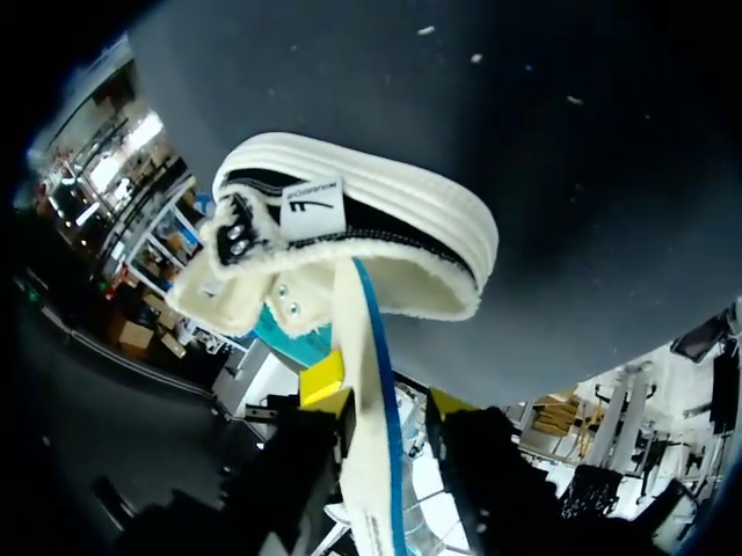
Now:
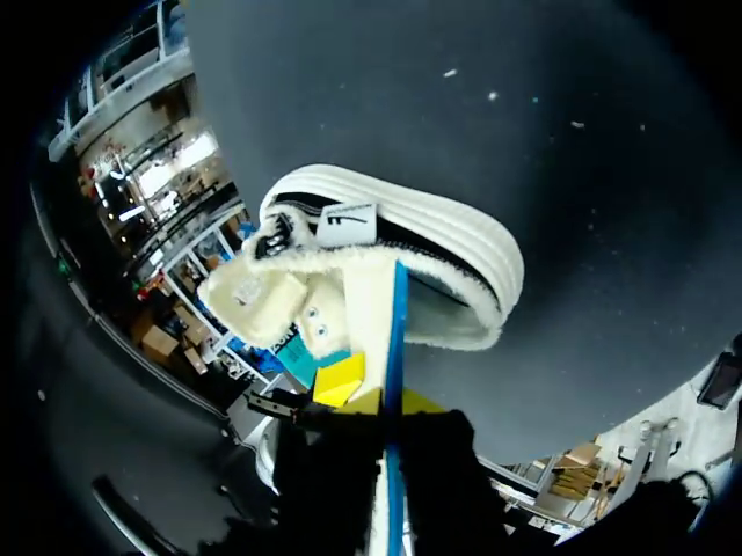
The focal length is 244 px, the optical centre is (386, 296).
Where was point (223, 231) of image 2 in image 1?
[179, 206]
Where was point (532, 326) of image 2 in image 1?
[508, 289]
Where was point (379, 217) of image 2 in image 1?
[345, 196]
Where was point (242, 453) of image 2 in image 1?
[236, 428]
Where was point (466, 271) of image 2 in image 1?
[442, 254]
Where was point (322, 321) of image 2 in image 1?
[293, 299]
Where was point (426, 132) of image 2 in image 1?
[392, 96]
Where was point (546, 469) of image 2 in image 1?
[527, 407]
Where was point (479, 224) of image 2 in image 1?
[453, 198]
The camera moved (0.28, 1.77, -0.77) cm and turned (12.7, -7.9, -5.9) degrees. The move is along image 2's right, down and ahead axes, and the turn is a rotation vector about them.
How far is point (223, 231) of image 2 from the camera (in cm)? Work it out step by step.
In image 1: (179, 206)
Lens distortion: too large to triangulate
Depth ≈ 223.0 cm
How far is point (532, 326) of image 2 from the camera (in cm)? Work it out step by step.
In image 1: (508, 289)
Lens distortion: too large to triangulate
Depth ≈ 15.2 cm
